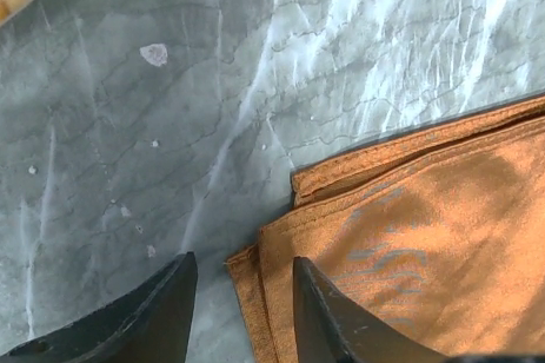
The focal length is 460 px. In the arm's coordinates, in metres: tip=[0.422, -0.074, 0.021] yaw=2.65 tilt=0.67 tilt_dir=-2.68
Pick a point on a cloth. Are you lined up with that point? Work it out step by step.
Cloth: pixel (482, 231)
Where the gripper would land if it went straight down: (229, 252)
Error right in the picture ≈ 0.120 m
Error up in the picture ≈ -0.011 m (as if seen from straight overhead; perspective puts the point's pixel above the landing spot)
Picture right, in the arm's axes = (cos(yaw), sin(yaw)) = (cos(2.65), sin(2.65)) = (-0.882, 0.472)
Picture up, in the arm's axes = (-sin(yaw), cos(yaw)) = (-0.472, -0.882)
Move = error right × picture right + error up × picture up = 0.120 × (-0.882, 0.472) + (-0.011) × (-0.472, -0.882) = (-0.101, 0.066) m
Goal = tip + move = (0.422, -0.074) + (-0.101, 0.066) = (0.321, -0.008) m
Distance to move = √((-0.101)² + 0.066²) = 0.121 m
Lined up (within 0.02 m)? 0.121 ≥ 0.02, so no
